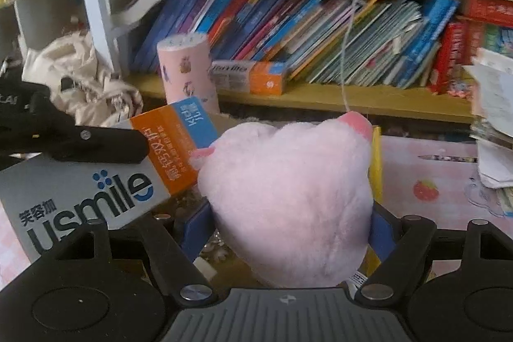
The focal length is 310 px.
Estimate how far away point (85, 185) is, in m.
0.128
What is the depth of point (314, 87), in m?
0.556
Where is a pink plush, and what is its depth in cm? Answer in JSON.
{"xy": [288, 194], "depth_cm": 10.8}
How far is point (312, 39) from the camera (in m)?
0.529
